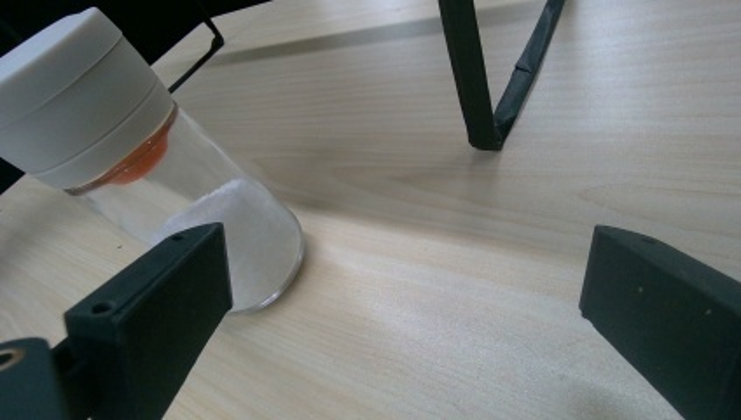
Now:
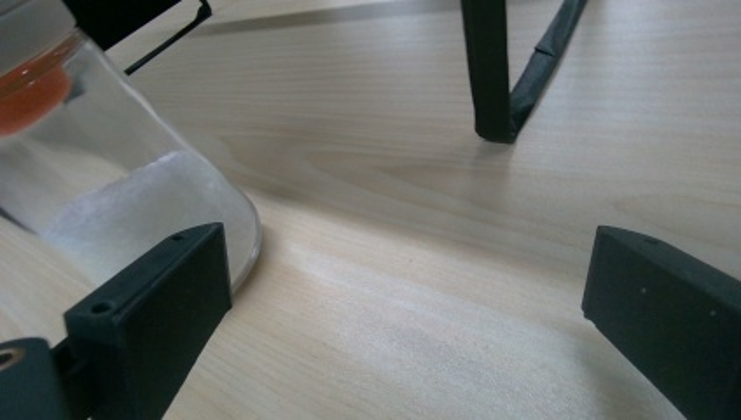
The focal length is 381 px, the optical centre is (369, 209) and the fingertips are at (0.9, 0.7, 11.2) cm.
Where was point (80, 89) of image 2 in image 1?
[179, 145]
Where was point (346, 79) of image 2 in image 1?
[356, 101]
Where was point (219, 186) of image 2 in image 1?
[272, 204]
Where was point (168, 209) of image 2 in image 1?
[239, 224]
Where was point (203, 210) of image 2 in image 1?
[264, 224]
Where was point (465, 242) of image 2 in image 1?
[467, 232]
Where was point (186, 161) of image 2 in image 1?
[248, 187]
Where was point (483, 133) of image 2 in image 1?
[475, 144]
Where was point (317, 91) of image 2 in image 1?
[332, 114]
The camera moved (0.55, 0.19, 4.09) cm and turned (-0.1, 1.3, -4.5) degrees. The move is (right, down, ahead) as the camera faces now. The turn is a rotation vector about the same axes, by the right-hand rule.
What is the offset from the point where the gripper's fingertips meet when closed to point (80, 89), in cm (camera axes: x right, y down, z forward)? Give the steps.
Same point in image 1: (179, 145)
Lens distortion: small
Corrected for the turn = (179, 145) rotated by (0.1, -1.3, 4.5) degrees = (174, 128)
Parallax in x = 174 - 80 = 94 px
Pixels from centre = 174 - 369 = -195 px
Depth = (focal length · move right - pixels from centre · move ahead) / parallax = (381 · 0.55 - (-195) · 4.09) / 94 = (209.55 - (-797.55)) / 94 = 1007.1 / 94 = 10.7 cm
Right of the camera = (x - centre x) · depth / focal length = (80 - 369) · 10.7 / 381 = -8.1 cm
Down from the camera = (y - centre y) · depth / focal length = (89 - 209) · 10.7 / 381 = -3.4 cm
From the fingertips = (right, down, depth) - fingertips = (-8.1, -3.4, 10.7) - (0.9, 0.7, 11.2) = (-9.0, -4.1, -0.5) cm
Between the fingers? no
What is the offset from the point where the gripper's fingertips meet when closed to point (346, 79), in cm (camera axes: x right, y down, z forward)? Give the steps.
Same point in image 1: (356, 101)
Lens distortion: small
Corrected for the turn = (356, 101) rotated by (0.1, -1.3, 4.5) degrees = (356, 99)
Parallax in y = 99 - 79 = 20 px
Pixels from centre = 99 - 209 = -110 px
Depth = (focal length · move down - pixels from centre · move ahead) / parallax = (381 · 0.19 - (-110) · 4.09) / 20 = (72.39 - (-449.9)) / 20 = 522.29 / 20 = 26.1 cm
Right of the camera = (x - centre x) · depth / focal length = (346 - 369) · 26.1 / 381 = -1.6 cm
Down from the camera = (y - centre y) · depth / focal length = (79 - 209) · 26.1 / 381 = -8.9 cm
From the fingertips = (right, down, depth) - fingertips = (-1.6, -8.9, 26.1) - (0.9, 0.7, 11.2) = (-2.5, -9.6, 14.9) cm
Between the fingers? no
